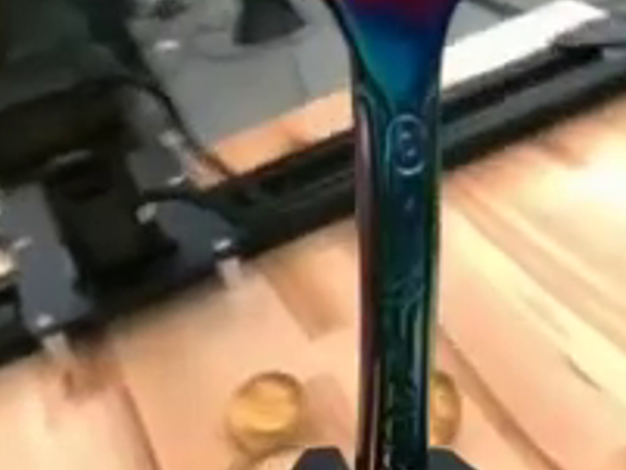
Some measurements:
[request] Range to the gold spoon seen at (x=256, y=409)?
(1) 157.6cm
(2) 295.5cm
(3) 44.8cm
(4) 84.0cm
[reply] 3
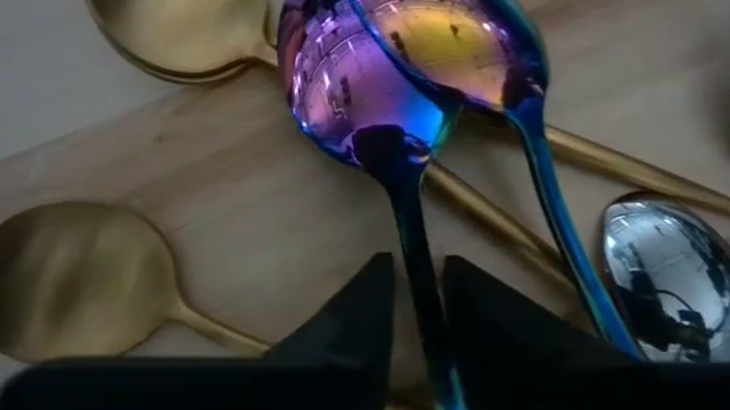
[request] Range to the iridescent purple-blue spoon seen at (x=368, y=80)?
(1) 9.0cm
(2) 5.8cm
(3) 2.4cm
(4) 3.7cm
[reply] 1
